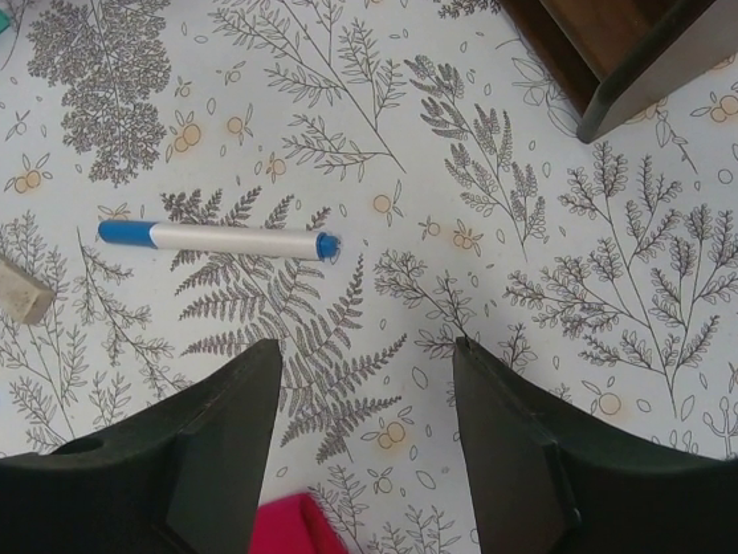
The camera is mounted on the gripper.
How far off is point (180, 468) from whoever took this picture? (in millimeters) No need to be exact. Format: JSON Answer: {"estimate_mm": 72}
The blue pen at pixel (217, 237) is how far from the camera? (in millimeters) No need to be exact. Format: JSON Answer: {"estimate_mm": 252}
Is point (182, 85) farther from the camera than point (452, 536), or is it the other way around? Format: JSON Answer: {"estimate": "point (182, 85)"}
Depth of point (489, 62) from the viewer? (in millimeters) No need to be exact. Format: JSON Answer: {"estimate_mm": 248}
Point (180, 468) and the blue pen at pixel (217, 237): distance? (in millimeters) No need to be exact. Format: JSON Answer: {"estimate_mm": 192}
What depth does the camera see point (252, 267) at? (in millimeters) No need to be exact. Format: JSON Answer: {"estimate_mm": 257}
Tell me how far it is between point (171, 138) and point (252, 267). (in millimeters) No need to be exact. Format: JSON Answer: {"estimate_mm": 83}
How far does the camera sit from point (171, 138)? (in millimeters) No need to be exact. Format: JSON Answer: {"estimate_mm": 273}
